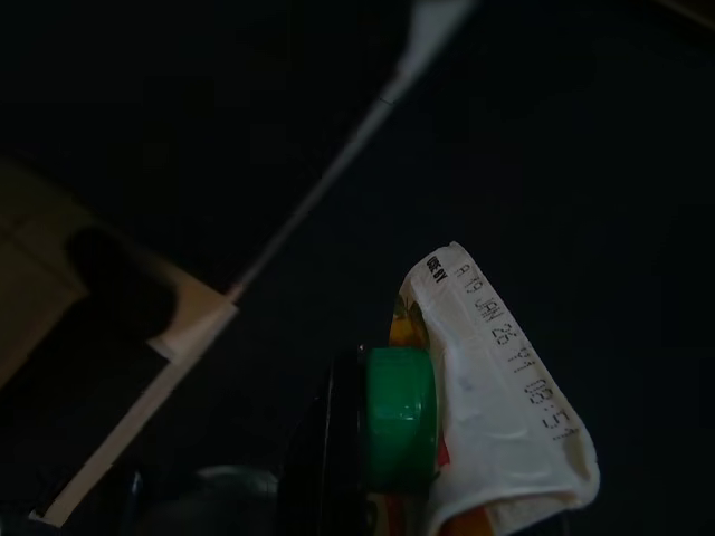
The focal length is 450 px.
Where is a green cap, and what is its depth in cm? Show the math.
Pixel: (400, 418)
Edges: (401, 347), (401, 491)
Size in the image = 491 - 347 = 144 px
Actual size ~ 2.6 cm
Distance = focal length * actual size / size in the image = 450 * 2.6 / 144 = 8.1 cm
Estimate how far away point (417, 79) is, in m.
0.82
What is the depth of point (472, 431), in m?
0.07
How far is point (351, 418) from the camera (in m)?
0.08
